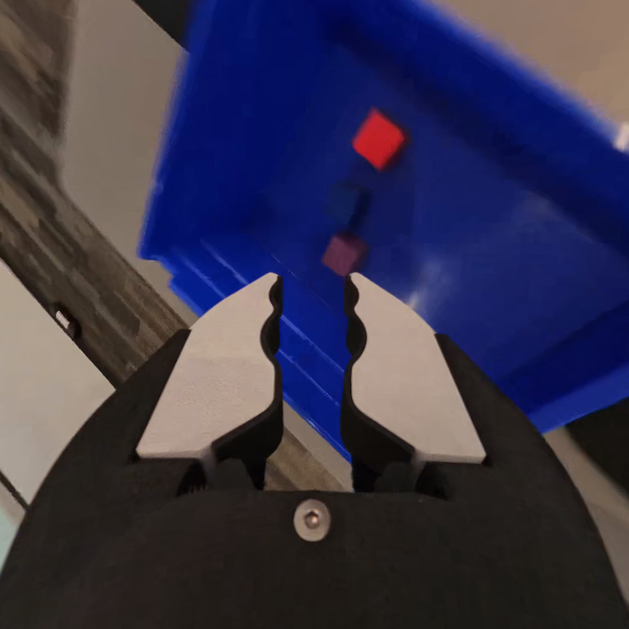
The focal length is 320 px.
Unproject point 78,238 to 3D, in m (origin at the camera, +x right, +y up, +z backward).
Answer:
(-1.402, 0.457, -1.870)

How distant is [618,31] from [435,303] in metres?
0.175

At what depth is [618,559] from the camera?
0.272m

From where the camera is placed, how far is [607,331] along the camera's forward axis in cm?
19.2

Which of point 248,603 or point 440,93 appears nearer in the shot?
point 248,603

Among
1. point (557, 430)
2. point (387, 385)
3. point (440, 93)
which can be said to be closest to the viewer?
point (387, 385)

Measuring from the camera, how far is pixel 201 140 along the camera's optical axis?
0.654 feet

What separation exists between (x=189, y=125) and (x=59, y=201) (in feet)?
7.272

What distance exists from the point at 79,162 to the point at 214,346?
0.457 m

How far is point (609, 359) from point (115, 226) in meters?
0.505

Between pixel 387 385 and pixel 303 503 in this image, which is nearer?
pixel 303 503

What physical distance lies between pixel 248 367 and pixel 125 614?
48 mm

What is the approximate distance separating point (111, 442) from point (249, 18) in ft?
0.677

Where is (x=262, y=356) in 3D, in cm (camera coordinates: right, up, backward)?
(-1.4, -1.1, -8.6)

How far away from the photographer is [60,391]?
2.194m

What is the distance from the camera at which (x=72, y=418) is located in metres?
2.151

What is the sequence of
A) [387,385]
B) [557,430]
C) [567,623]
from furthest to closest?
[557,430]
[387,385]
[567,623]

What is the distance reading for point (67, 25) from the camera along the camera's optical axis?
4.081 ft

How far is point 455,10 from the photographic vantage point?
0.175 meters

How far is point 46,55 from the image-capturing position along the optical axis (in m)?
1.377

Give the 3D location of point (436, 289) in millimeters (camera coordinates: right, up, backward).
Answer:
(94, 20, -247)

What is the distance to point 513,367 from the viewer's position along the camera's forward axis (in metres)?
0.244

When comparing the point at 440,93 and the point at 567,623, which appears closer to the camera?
the point at 567,623
